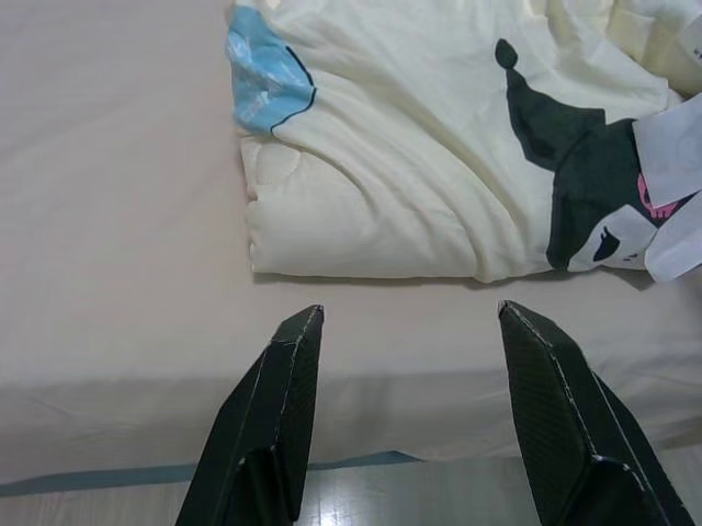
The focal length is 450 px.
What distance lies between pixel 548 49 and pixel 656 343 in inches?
8.52

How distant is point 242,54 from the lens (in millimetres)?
277

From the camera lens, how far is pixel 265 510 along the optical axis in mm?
73

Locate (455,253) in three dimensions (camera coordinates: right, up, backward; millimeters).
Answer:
(64, 6, -277)

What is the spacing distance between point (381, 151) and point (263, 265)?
0.101 metres

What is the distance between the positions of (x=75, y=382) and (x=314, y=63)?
234 mm

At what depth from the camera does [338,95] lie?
265mm

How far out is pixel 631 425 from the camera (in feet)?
0.233

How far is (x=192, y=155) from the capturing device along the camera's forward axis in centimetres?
35.8

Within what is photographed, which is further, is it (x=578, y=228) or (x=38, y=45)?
(x=38, y=45)

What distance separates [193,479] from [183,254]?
0.846 feet

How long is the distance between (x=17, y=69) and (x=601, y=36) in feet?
1.542

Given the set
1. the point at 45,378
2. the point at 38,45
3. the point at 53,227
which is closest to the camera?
the point at 45,378

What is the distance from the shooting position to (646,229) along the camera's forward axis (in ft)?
0.939

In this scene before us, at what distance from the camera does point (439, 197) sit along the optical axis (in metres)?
0.263

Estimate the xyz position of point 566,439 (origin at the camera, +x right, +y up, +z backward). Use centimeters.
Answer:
(3.5, -2.9, -7.3)

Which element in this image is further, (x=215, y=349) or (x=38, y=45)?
(x=38, y=45)

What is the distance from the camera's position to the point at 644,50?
29.7cm

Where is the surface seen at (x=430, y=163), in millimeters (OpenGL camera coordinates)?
(46, 58, -264)

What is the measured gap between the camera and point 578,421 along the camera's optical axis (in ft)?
0.236

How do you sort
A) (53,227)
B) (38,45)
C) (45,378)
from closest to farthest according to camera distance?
(45,378) → (53,227) → (38,45)

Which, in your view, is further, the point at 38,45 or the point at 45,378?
the point at 38,45

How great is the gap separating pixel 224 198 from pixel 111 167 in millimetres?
92
